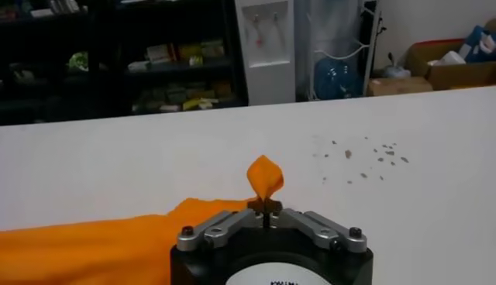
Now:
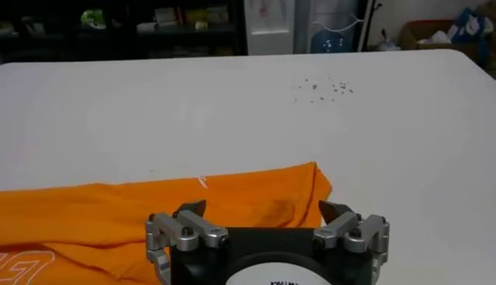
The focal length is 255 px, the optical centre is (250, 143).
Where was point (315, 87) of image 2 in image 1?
[348, 153]
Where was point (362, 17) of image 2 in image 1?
[367, 42]
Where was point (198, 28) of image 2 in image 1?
[192, 64]
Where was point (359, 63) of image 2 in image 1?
[402, 110]
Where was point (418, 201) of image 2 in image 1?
out of view
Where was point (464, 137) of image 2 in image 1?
out of view
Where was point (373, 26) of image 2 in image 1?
[379, 50]
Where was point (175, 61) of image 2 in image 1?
[154, 118]
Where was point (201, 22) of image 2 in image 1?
[195, 58]
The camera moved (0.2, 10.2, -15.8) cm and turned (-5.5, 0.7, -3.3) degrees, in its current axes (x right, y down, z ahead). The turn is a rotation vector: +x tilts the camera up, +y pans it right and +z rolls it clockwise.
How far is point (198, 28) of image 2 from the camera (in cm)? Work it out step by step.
Same point in image 1: (192, 64)
Lens distortion: small
With the camera's turn undone = (192, 64) rotated by (5.5, -0.7, 3.3) degrees = (192, 33)
Shift in x = 192 - 198 = -6 px, too small to triangulate
Depth ≈ 168.9 cm
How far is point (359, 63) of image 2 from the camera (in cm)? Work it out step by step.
Same point in image 1: (402, 110)
Lens distortion: small
With the camera's turn undone = (402, 110) rotated by (5.5, -0.7, 3.3) degrees = (402, 94)
Shift in x = 402 - 359 = 43 px
Pixels from centre = 402 - 250 = 152 px
Depth = (focal length × move right - pixels from centre × move ahead) / shift = (255 × 0.2 - 152 × (-15.8)) / 43 = (51 - (-2401.6)) / 43 = 2452.6 / 43 = 57.0 cm
